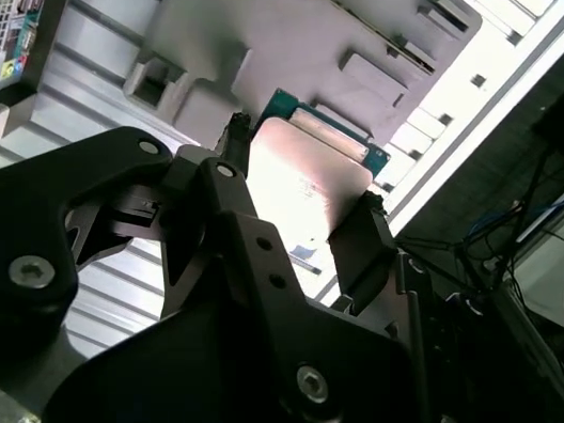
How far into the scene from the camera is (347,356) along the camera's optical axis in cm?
7.8

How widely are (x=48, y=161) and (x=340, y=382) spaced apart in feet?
0.227

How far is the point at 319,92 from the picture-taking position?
35.2 cm

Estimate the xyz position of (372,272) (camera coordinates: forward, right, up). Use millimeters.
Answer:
(130, 27, -19)

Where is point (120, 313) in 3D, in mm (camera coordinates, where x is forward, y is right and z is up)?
(491, -189, -119)

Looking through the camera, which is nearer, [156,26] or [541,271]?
[156,26]

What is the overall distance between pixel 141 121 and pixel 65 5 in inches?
4.13

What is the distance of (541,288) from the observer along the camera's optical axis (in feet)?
4.534

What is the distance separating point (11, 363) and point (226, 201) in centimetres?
5.2

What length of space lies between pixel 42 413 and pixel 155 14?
0.328 m

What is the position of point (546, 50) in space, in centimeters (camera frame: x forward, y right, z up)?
(34.1, 21.2, 12.9)

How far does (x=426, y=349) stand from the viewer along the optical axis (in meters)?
0.083

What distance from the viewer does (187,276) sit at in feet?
0.316

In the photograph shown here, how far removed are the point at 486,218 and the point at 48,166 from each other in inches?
58.54

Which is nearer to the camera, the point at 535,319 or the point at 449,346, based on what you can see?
the point at 449,346

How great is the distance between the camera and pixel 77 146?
0.091 meters

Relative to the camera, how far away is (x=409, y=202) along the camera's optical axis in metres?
0.415

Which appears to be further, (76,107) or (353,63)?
(76,107)

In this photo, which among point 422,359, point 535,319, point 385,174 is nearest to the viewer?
point 422,359

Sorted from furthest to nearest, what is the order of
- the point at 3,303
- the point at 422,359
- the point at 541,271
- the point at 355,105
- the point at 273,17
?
the point at 541,271 > the point at 355,105 > the point at 273,17 > the point at 422,359 > the point at 3,303

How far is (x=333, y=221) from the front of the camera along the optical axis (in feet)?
0.497

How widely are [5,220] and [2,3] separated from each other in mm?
266

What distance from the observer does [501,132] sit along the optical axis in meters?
1.239
